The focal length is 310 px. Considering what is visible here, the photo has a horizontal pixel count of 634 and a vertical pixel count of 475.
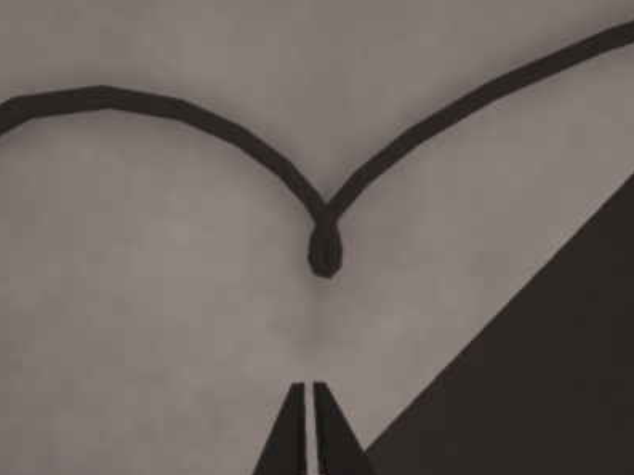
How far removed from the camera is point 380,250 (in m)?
0.123

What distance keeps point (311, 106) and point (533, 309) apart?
124 mm

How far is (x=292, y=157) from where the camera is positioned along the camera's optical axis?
0.368 feet

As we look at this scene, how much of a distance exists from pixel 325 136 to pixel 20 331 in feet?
0.452

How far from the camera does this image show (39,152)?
103 mm

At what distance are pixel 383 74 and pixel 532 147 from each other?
62 millimetres

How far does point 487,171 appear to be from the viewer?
121mm

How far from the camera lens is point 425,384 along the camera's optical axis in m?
0.138

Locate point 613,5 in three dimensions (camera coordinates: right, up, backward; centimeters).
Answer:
(10.0, 7.8, -11.3)

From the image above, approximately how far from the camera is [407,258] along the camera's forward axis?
125mm

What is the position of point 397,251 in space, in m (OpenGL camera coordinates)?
(0.032, -0.006, -0.124)

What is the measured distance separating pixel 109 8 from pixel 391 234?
0.389 ft

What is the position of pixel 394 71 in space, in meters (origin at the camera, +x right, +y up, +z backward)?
(0.026, 0.056, -0.110)

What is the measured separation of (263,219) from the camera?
11.6cm

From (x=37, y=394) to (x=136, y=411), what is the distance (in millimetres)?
39

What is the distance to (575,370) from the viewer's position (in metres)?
0.145

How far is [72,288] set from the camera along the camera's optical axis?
11.3cm
